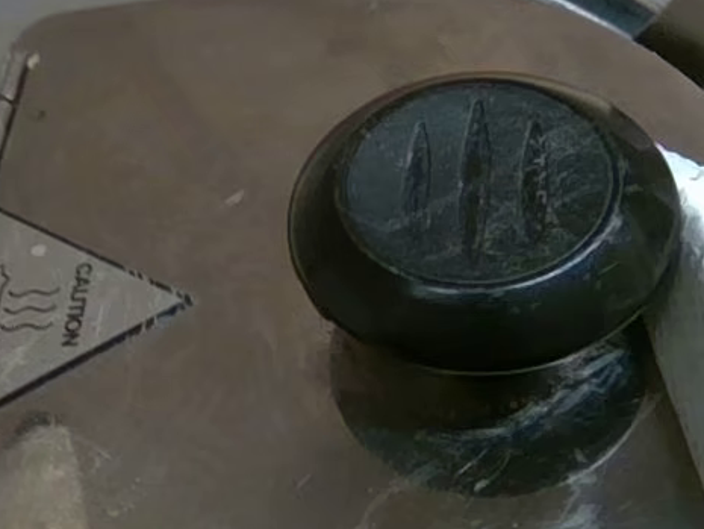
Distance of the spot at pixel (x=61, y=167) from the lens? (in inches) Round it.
Its depth is about 6 in.
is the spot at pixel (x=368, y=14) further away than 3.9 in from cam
Yes.
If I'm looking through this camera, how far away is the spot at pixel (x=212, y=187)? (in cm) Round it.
About 16 cm.
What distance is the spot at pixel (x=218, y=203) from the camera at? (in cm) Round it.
Around 16 cm.
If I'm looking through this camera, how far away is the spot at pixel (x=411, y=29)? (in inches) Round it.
8 in or so.
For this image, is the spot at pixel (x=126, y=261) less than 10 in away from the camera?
Yes.
